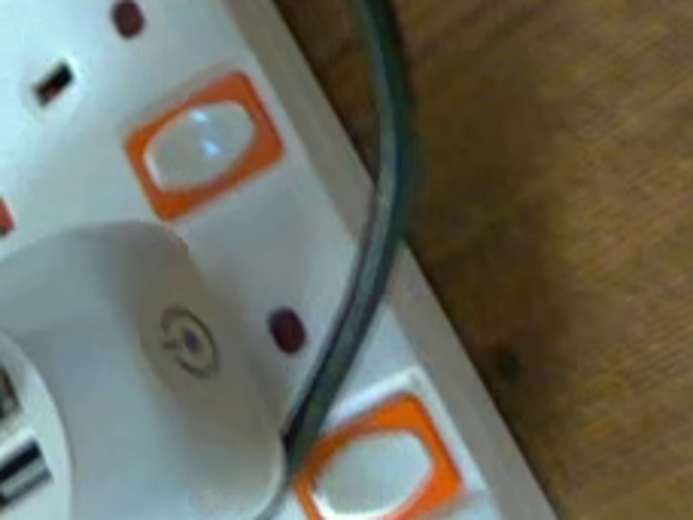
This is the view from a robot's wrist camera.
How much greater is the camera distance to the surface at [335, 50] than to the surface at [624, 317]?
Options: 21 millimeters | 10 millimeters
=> 21 millimeters
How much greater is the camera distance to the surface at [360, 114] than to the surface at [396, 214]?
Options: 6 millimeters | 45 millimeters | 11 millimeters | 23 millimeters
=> 23 millimeters
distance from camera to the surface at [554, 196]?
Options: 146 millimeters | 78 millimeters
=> 146 millimeters
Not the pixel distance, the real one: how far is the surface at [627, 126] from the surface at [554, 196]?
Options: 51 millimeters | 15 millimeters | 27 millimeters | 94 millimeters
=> 15 millimeters
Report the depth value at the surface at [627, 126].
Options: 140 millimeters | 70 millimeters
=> 140 millimeters
